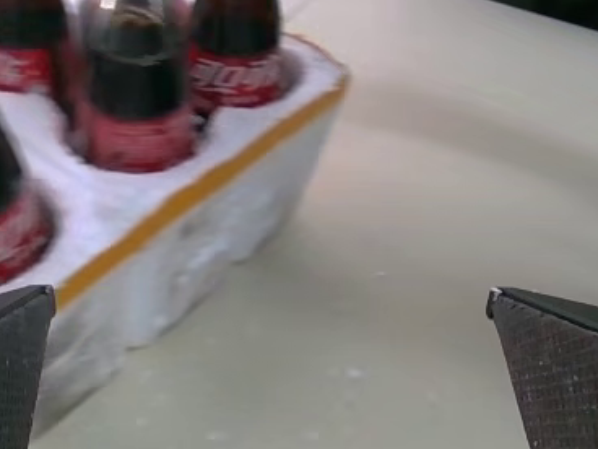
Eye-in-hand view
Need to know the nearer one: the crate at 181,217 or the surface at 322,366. The crate at 181,217 is closer to the camera.
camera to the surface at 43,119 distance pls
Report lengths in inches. Estimated at 11 in.
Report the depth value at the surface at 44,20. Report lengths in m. It's 0.28 m away.
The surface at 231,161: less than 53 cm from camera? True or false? True.
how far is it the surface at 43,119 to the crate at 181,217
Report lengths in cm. About 8 cm, straight-line.
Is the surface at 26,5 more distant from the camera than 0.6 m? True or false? False.
